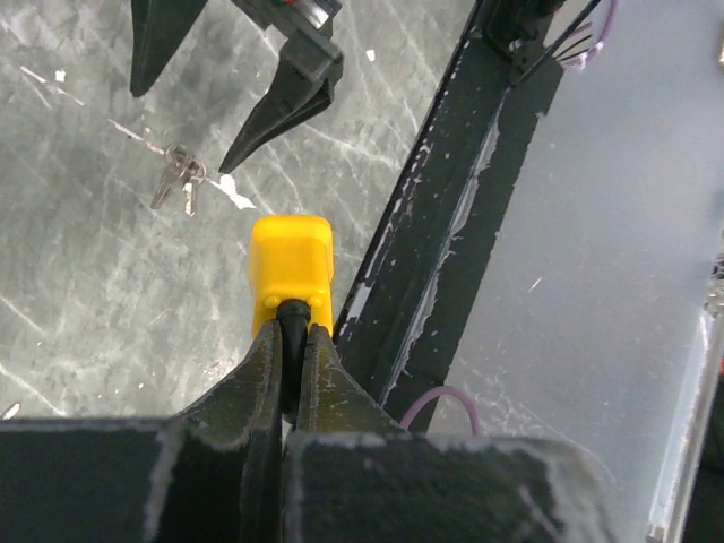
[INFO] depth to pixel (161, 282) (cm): 32.8
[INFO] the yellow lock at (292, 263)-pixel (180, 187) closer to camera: yellow lock at (292, 263)
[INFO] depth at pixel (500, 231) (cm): 49.6
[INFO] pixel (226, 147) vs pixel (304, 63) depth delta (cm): 14.4
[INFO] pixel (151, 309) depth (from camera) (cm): 32.4
